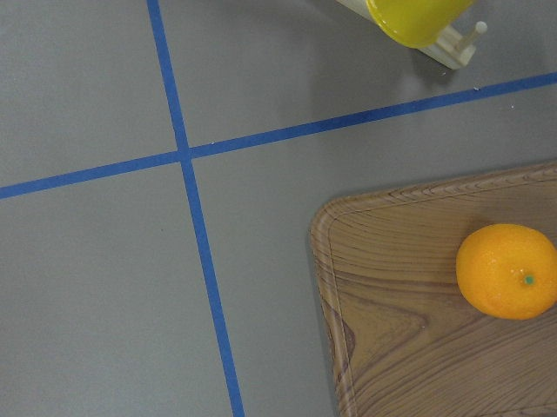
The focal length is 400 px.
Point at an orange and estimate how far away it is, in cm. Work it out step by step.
Position in the image: (506, 261)
Edge pixels: (506, 224), (506, 318)
Size in pixels = 318 − 224 = 94 px
Physical size ≈ 7.1 cm
Distance from the camera = focal length × physical size ÷ size in pixels = 400 × 7.1 ÷ 94 = 30.2 cm
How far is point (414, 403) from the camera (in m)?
0.345
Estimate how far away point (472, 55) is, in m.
0.341
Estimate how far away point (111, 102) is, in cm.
35.9
